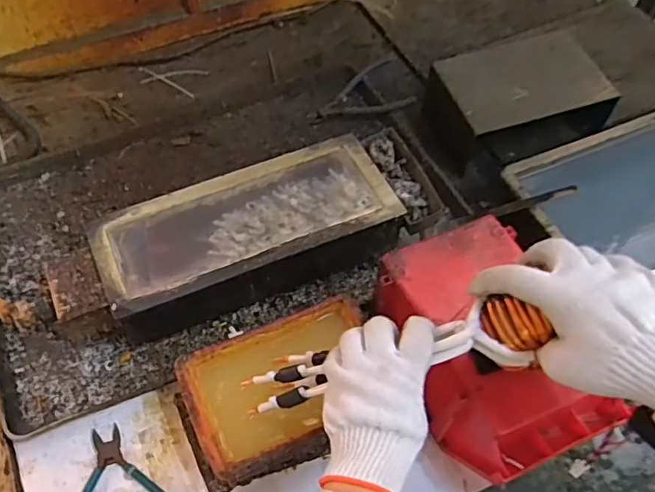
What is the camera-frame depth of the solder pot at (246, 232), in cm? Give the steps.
Edge pixels: (101, 282), (375, 166)
Actual size across the line of sight ≈ 35.4 cm
Size in pixels = √((375 − 101)² + (282 − 166)²) = 298 px
Focal length ≈ 550 px
Distance from the camera = focal length × actual size ÷ size in pixels = 550 × 35.4 ÷ 298 = 65.3 cm
